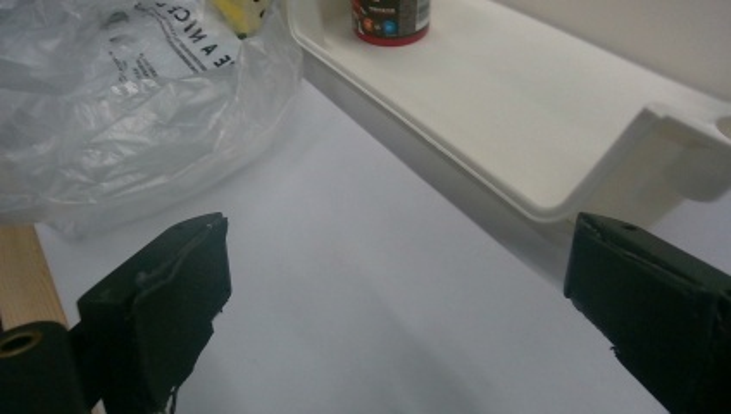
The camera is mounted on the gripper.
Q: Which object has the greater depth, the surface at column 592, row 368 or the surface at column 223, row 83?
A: the surface at column 223, row 83
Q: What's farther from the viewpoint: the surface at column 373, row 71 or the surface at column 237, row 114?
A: the surface at column 373, row 71
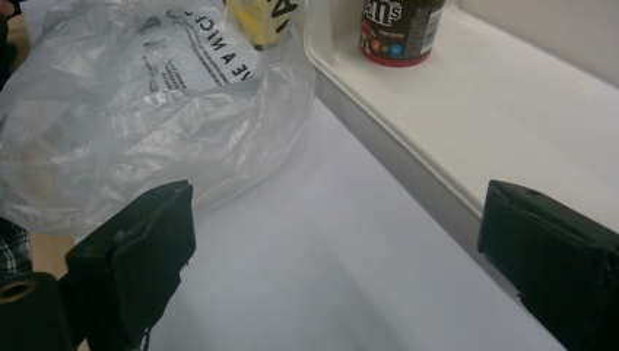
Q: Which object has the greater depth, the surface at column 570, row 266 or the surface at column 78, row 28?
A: the surface at column 78, row 28
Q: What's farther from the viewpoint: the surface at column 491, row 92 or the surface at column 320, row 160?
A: the surface at column 491, row 92
